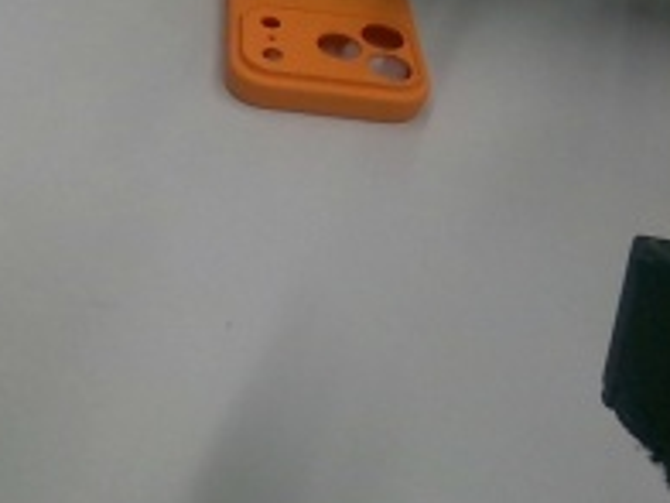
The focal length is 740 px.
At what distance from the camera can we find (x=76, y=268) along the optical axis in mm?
204

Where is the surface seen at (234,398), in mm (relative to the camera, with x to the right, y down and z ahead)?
(-26, 38, 193)

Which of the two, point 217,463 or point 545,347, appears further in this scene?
point 545,347

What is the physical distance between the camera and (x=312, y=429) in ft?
0.64

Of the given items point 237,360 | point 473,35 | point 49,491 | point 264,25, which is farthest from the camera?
point 473,35

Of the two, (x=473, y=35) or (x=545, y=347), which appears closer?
(x=545, y=347)

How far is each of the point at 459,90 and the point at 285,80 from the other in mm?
77

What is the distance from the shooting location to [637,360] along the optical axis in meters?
0.09

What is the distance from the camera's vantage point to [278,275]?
222 millimetres

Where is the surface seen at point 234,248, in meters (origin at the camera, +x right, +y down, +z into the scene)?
(-0.031, -0.001, 0.224)

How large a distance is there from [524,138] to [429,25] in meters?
0.07

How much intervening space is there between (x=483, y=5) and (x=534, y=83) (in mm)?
55

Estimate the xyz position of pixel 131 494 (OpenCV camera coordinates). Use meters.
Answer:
(-0.047, 0.057, 0.170)

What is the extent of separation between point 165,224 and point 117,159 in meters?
0.03

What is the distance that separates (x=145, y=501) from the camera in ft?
0.56

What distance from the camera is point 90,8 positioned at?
28.0cm

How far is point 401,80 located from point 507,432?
13.0 centimetres

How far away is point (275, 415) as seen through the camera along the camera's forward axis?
193mm

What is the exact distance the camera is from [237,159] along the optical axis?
24.9 centimetres

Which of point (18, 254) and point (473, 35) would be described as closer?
point (18, 254)

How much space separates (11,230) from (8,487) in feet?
0.25

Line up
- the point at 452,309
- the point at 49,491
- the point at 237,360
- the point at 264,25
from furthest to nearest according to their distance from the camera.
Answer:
the point at 264,25 > the point at 452,309 > the point at 237,360 > the point at 49,491

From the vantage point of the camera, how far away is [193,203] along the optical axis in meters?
0.23
